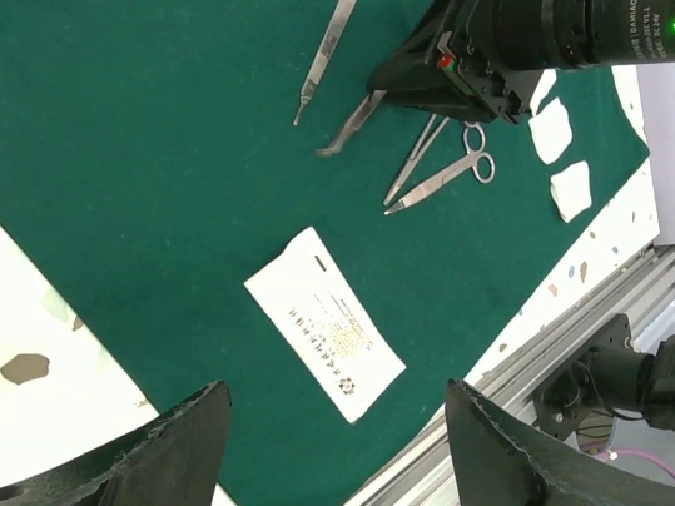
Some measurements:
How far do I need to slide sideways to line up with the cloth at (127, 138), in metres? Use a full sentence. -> Relative to the jaws, the side-to-side position of the cloth at (127, 138) is 0.114 metres left.
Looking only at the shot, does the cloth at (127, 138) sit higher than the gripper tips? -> Yes.
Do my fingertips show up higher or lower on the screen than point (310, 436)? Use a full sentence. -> The fingertips are higher in the image.
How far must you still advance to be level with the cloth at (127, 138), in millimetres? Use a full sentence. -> Depth-wise, along the approach, the cloth at (127, 138) lies in front of the fingers by 151 millimetres.
